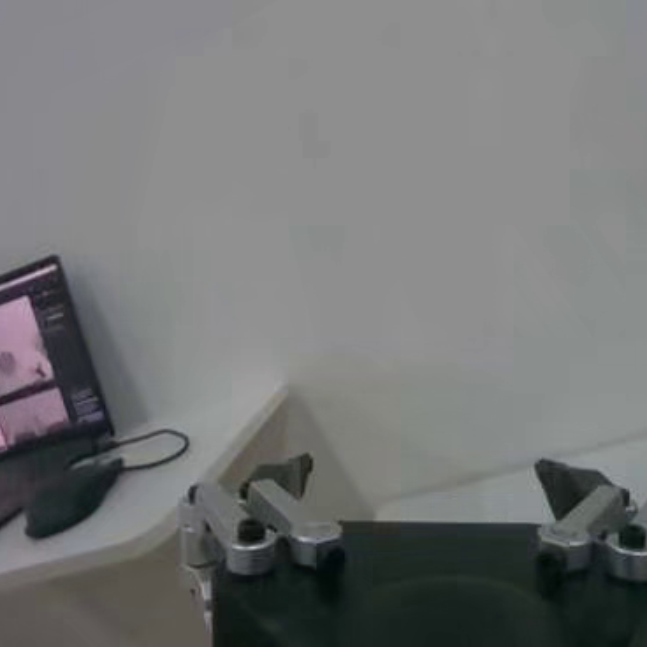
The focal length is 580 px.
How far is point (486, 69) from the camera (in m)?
0.656
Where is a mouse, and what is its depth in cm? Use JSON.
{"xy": [67, 500], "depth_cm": 52.8}
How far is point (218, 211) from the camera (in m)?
0.736
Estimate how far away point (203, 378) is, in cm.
79.1
